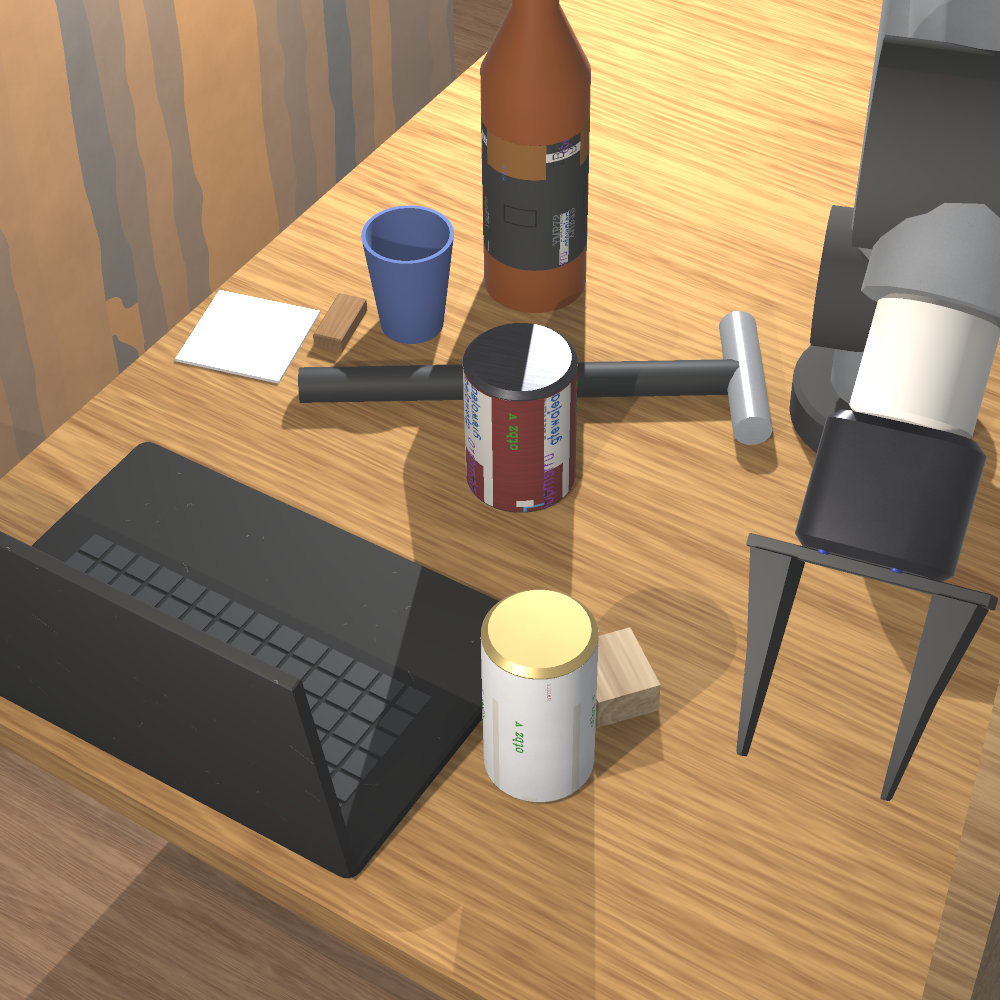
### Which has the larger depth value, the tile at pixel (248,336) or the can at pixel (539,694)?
The tile, by depth.

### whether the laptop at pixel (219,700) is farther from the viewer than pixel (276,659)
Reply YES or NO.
NO

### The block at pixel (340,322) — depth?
1.55 m or so.

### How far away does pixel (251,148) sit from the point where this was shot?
It's 2.13 m away.

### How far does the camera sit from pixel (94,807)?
Approximately 2.08 m.

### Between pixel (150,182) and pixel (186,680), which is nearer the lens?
That would be pixel (186,680).

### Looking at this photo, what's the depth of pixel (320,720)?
1.30 m from the camera.

